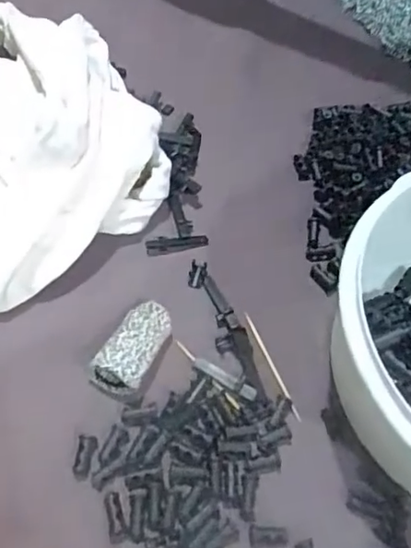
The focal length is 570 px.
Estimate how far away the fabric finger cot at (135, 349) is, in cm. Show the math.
Edge pixels: (157, 303), (105, 391)
Actual span ≈ 5.1 cm
Span in the image = √((157 − 105)² + (391 − 303)²) = 102 px
Distance = focal length × actual span / span in the image = 570 × 5.1 / 102 = 28.5 cm
